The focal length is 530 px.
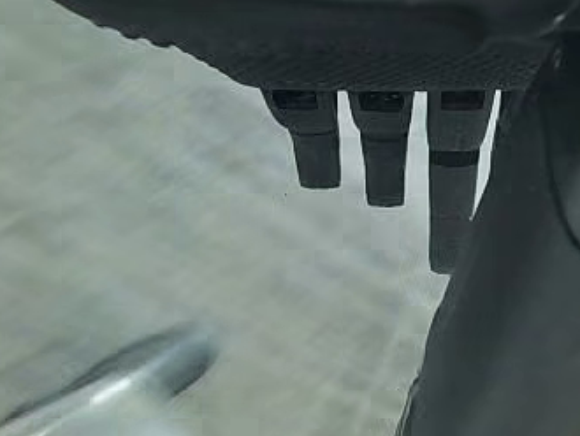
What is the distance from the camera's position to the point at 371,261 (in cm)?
70.5

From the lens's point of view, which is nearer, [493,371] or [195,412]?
[493,371]

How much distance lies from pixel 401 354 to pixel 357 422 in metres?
0.102

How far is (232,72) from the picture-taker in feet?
0.289

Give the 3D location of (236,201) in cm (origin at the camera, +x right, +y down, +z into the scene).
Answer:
(-5.7, -1.9, 63.8)

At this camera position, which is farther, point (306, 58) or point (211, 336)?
point (211, 336)

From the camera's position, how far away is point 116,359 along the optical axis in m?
0.601

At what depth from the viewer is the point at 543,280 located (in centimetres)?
7.0

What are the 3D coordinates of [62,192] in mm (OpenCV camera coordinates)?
(-210, -26, 580)

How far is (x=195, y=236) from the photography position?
2.049 ft

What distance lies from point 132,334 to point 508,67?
0.581 m

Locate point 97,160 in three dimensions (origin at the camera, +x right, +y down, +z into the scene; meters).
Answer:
(-0.183, -0.058, 0.589)

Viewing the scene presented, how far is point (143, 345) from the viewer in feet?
1.997

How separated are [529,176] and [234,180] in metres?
0.576

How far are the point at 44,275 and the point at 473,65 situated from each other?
0.567 meters

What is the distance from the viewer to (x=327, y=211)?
67.9 centimetres

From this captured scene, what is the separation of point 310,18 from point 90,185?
55.5cm

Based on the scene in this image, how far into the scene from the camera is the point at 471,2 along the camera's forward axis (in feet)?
0.195

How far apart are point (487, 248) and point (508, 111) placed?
0.024m

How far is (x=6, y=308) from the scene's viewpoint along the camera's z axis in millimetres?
570
